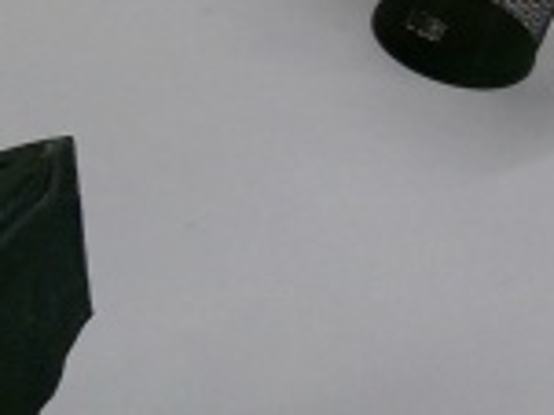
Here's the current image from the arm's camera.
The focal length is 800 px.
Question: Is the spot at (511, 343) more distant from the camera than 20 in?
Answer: nope

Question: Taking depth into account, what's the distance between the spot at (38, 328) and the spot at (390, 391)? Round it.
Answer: 7 in

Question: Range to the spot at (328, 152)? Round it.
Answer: 12 in

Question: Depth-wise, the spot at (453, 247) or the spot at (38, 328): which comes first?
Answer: the spot at (38, 328)

